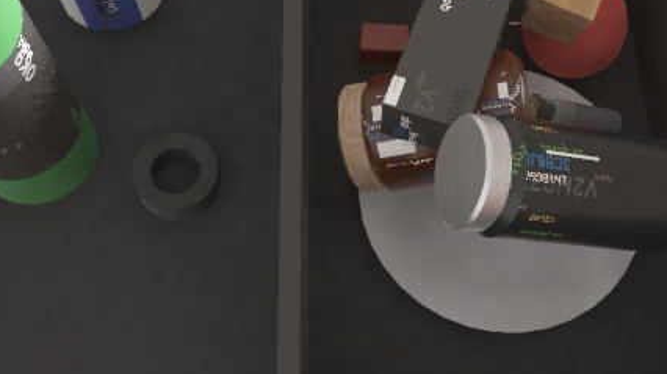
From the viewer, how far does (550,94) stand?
57.7 cm

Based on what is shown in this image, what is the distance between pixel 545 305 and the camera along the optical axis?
0.524 metres

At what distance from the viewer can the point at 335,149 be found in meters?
0.582

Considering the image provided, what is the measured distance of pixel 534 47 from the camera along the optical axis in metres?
0.565

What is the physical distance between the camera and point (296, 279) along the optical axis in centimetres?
42.7

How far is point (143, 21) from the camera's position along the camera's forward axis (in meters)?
0.619

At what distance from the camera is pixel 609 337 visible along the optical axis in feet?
1.742

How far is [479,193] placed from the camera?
0.405m

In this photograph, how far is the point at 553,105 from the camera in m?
0.531
